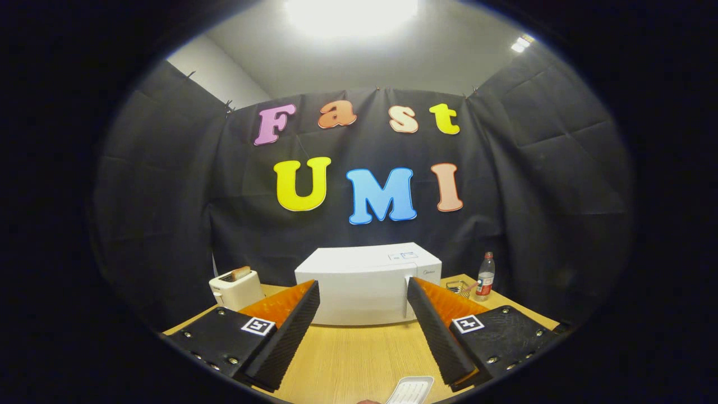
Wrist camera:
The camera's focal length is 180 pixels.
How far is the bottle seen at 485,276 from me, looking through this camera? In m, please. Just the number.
0.482
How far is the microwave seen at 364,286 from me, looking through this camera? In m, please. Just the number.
0.442
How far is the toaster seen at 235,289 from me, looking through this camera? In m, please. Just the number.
0.446
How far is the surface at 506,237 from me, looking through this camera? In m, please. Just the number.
0.730
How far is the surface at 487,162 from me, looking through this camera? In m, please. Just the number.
0.874
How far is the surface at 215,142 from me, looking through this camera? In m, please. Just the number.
0.774
